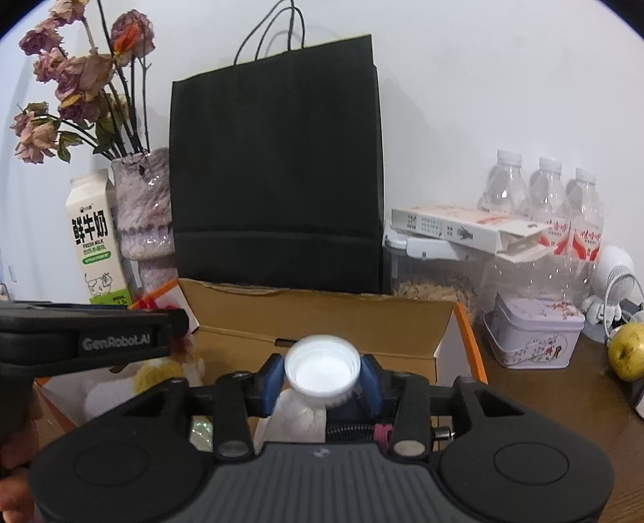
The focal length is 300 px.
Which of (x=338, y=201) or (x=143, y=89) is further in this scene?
(x=143, y=89)

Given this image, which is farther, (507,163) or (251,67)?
(507,163)

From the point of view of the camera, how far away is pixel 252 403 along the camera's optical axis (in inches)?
3.55

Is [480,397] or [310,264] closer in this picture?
[480,397]

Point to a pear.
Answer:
[628,352]

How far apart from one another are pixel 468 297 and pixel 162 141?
516 millimetres

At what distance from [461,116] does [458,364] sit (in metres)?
0.300

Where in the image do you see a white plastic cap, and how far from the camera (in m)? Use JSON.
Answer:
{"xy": [322, 368], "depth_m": 0.136}

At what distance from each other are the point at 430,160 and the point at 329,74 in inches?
6.98

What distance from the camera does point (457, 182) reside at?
34.2cm

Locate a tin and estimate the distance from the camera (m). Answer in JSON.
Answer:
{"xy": [535, 338], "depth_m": 0.251}

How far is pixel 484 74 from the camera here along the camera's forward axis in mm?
268

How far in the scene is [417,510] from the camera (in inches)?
1.50

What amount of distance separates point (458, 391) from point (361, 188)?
8.62 inches

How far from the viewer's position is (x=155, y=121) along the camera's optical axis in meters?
0.400

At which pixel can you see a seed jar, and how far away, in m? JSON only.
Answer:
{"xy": [435, 278], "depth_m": 0.292}

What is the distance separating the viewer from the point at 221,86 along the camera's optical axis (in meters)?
0.262

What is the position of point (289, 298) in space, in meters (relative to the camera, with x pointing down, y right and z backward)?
(0.009, -0.035, -0.315)

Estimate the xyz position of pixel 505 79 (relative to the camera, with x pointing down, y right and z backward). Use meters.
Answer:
(-0.274, 0.237, -0.261)

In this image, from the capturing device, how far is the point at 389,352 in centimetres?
31.0

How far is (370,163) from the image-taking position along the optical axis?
25.0cm
